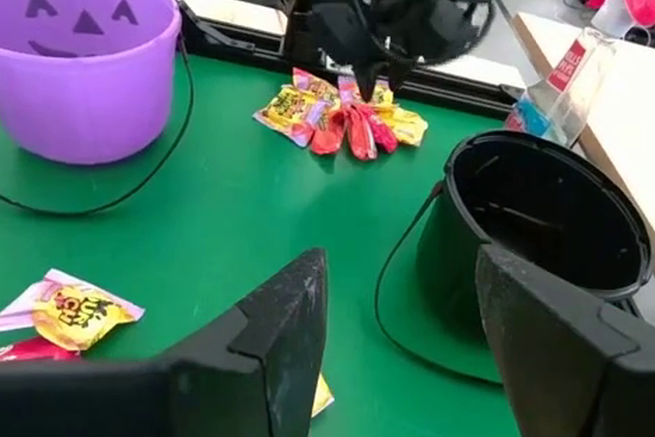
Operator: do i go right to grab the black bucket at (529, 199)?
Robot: Yep.
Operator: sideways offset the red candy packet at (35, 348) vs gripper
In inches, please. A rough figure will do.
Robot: 9 inches to the left.
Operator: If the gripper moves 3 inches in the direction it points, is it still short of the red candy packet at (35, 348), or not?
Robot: Yep.
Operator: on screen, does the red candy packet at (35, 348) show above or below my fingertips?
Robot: Below.
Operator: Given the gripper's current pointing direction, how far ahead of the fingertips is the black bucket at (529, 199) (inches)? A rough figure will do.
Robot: 13 inches.
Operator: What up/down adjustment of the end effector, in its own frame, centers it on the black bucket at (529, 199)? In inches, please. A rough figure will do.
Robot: 4 inches down.
